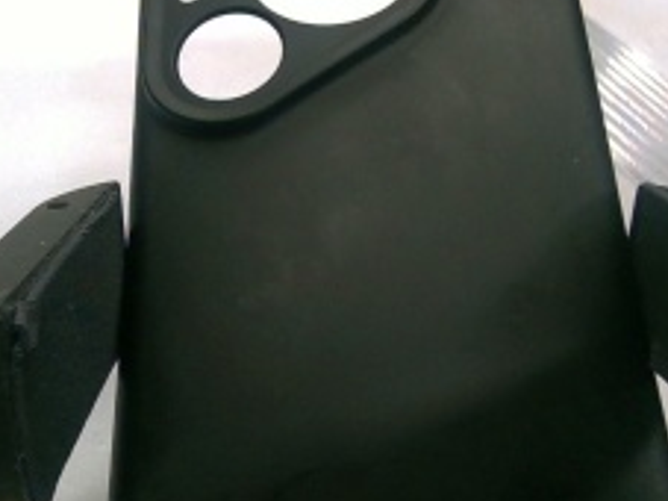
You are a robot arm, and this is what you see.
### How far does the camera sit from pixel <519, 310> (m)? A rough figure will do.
0.09 metres.

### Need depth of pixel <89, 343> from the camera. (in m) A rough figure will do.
0.08 metres.

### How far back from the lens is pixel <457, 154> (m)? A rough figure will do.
0.10 metres.

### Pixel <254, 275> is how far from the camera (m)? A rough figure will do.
0.09 metres.

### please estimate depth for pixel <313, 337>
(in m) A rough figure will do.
0.09 metres.

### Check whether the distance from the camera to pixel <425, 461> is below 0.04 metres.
No.

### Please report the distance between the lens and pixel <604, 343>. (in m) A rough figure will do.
0.09 metres.

